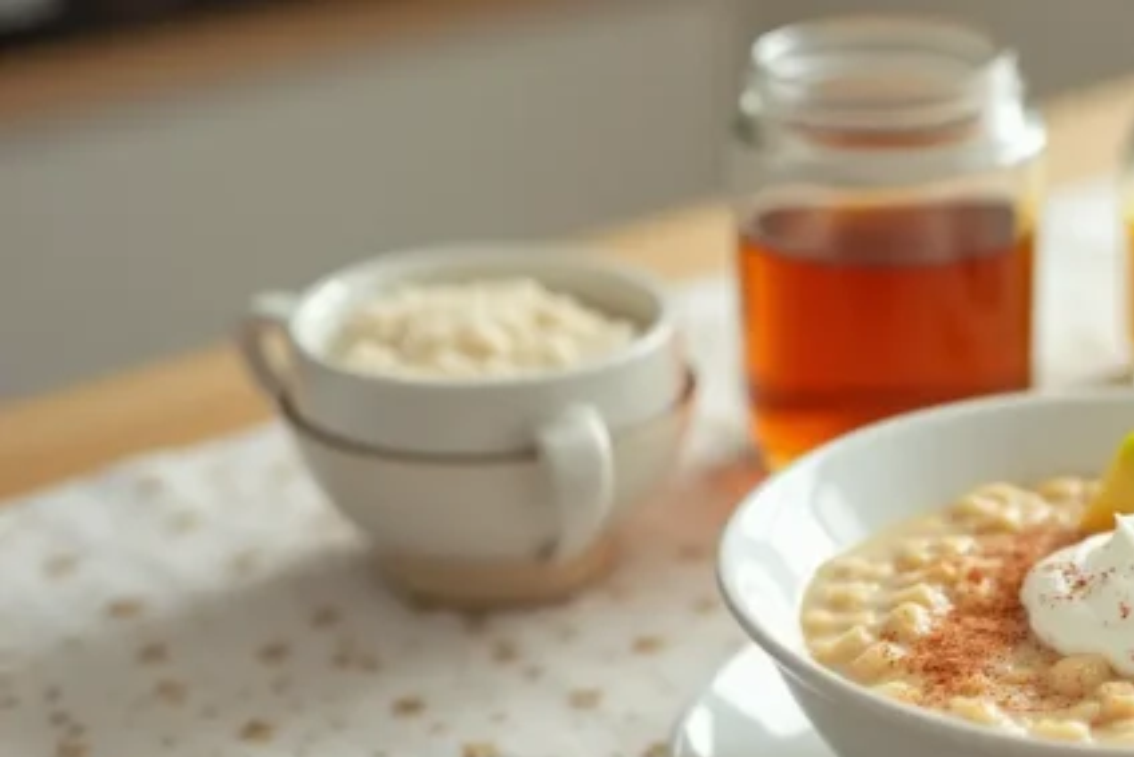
width of the glass jar of honey at pixel (881,226) (inches): 2.8
